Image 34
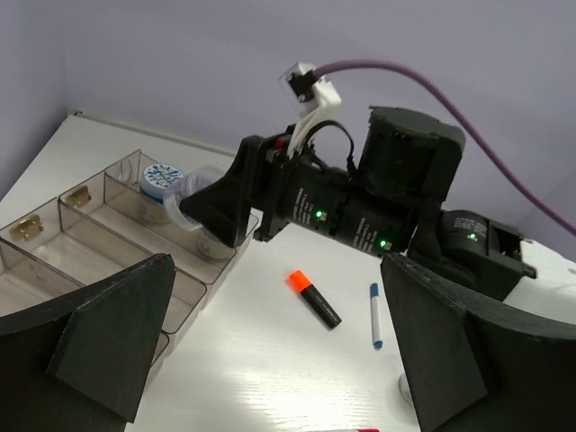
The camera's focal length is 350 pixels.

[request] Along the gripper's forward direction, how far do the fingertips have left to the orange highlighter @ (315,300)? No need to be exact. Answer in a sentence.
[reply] To be level with the orange highlighter @ (315,300), the gripper must still advance 16 centimeters.
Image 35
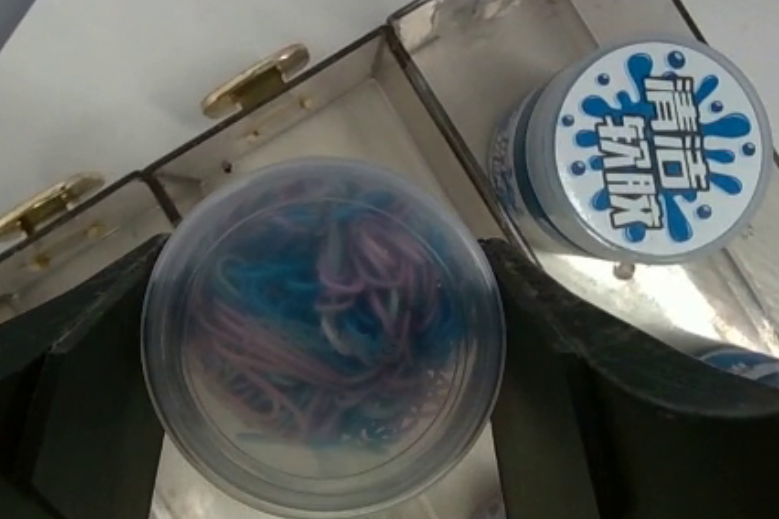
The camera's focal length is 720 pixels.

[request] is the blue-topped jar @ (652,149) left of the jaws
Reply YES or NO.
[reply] NO.
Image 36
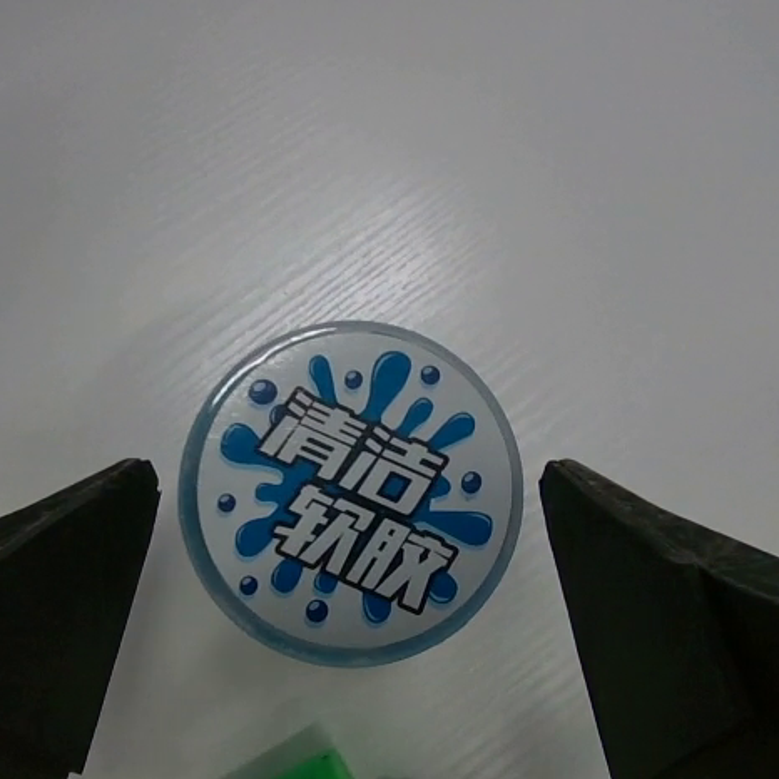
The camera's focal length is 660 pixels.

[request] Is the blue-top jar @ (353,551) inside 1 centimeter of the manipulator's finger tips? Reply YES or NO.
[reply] NO.
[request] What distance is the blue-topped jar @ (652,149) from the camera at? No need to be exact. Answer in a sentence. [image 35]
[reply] Seen from the camera, the blue-topped jar @ (652,149) lies at a depth of 19 centimeters.
